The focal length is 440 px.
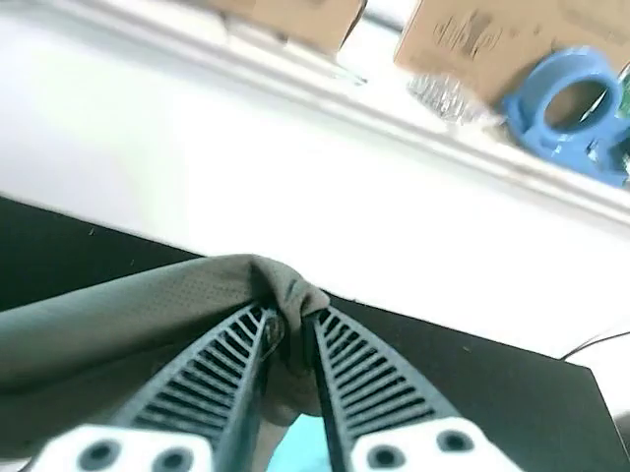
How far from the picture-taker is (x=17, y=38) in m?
0.441

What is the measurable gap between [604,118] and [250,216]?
1.320 ft

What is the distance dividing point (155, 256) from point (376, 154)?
28.0cm

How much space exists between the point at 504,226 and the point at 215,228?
14.18 inches

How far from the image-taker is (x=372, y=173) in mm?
505

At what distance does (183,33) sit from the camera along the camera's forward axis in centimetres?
42.9

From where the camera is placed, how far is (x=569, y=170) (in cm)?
48.4

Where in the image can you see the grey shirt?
(281,285)

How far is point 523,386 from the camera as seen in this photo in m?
0.554

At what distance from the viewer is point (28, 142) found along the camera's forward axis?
0.508m

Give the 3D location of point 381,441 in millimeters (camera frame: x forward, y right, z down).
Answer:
(76, 9, 35)

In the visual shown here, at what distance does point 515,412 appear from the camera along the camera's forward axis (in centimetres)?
52.2

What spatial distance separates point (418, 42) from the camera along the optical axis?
0.454 metres

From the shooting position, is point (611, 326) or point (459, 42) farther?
point (611, 326)

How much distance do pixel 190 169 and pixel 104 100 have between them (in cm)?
11.1

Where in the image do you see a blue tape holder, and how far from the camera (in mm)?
(566,103), 467 mm

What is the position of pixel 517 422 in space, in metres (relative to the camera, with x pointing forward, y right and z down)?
(0.514, 0.220, 0.215)

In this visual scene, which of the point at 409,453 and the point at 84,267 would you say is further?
the point at 84,267
